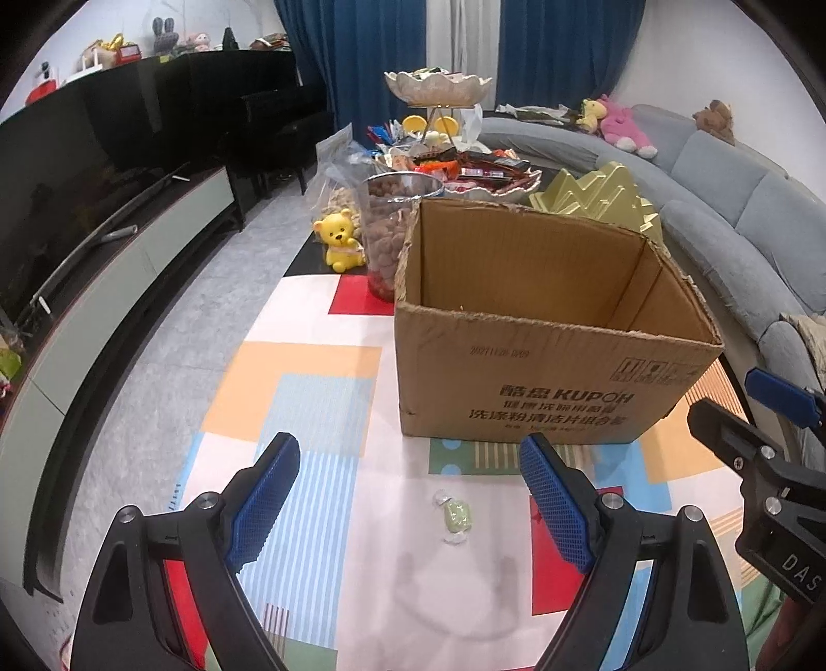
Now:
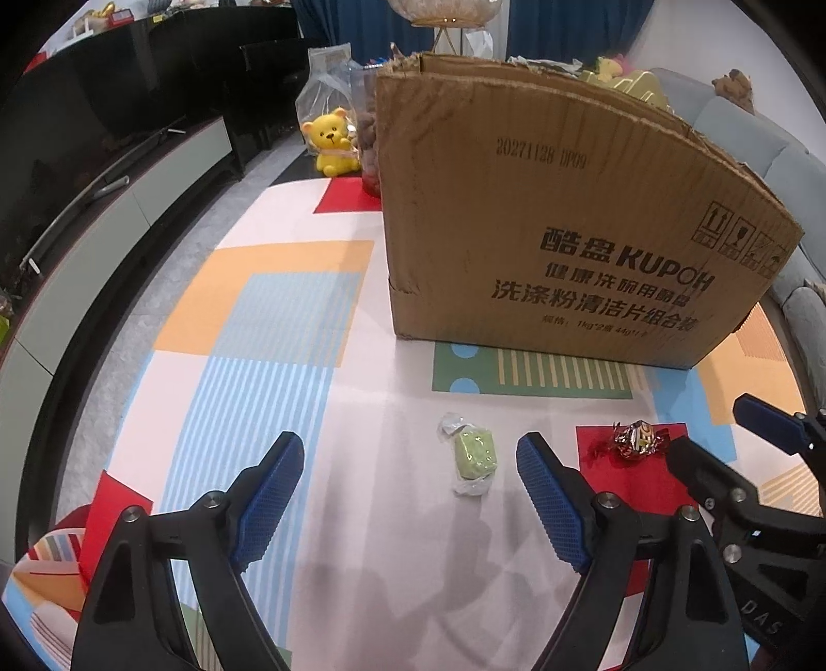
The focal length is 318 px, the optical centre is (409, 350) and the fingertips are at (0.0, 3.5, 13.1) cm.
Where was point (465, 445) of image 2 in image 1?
[450, 511]
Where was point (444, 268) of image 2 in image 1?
[436, 403]
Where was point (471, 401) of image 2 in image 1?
[455, 480]
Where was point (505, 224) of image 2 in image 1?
[475, 384]
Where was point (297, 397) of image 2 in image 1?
[332, 479]
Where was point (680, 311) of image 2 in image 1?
[609, 415]
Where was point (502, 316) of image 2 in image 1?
[476, 425]
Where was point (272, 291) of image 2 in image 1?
[302, 391]
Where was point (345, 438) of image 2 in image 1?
[368, 507]
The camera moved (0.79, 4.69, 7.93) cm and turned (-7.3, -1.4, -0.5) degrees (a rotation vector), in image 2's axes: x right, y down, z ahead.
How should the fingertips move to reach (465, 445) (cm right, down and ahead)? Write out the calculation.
Match in image 1: (450, 511)
Lens distortion: too large to triangulate
Depth ≈ 14.8 cm
Right of the camera ≈ 2.7 cm
Down from the camera ≈ 4.6 cm
From the fingertips = (right, down, depth) - fingertips = (2.7, 4.6, 14.8) - (0.0, 3.5, 13.1) = (2.7, 1.1, 1.7) cm
Between the fingers? maybe
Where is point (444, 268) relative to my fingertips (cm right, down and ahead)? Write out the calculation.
Match in image 1: (436, 403)
Lens distortion: small
With the camera's turn undone = (436, 403) rotated by (7.3, 1.4, 0.5) degrees = (443, 362)
Disparity in y = 362 - 268 = 94 px
Pixels from centre = 362 - 350 = 12 px
Depth = (focal length · move down - pixels from centre · move ahead) / disparity = (318 · 4.69 - 12 · 7.93) / 94 = (1491.42 - 95.16) / 94 = 1396.26 / 94 = 14.9 cm
Right of the camera ≈ 1.7 cm
Down from the camera ≈ -4.0 cm
From the fingertips = (right, down, depth) - fingertips = (1.7, -4.0, 14.9) - (0.0, 3.5, 13.1) = (1.7, -7.5, 1.8) cm
Between the fingers? no
